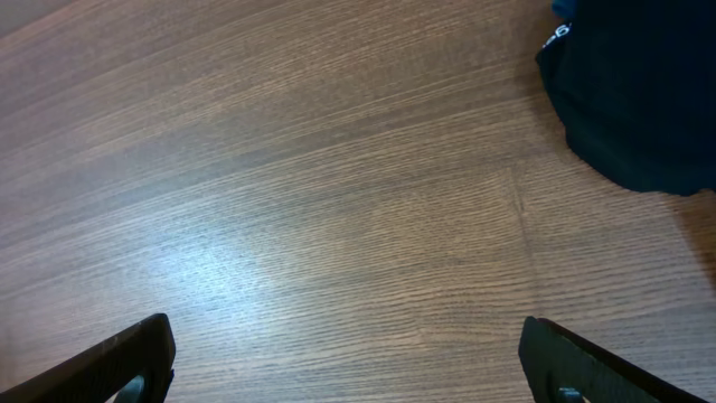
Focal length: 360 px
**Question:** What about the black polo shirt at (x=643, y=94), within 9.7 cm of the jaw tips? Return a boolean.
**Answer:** false

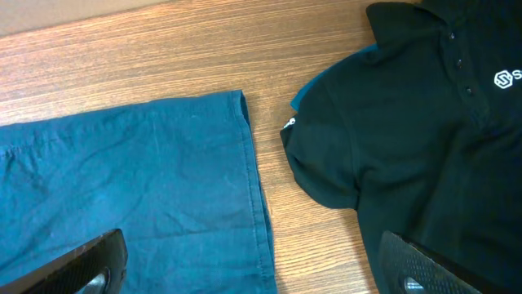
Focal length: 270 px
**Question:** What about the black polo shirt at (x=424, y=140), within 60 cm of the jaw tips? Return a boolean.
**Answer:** true

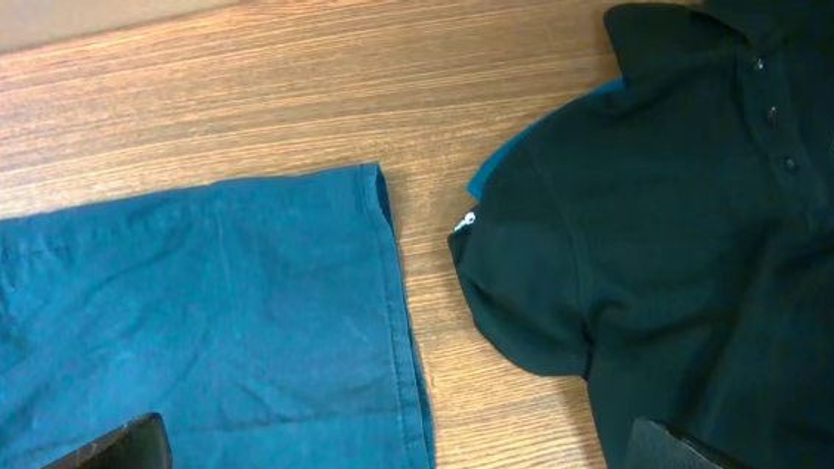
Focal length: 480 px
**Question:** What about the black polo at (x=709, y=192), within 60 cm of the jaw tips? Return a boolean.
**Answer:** true

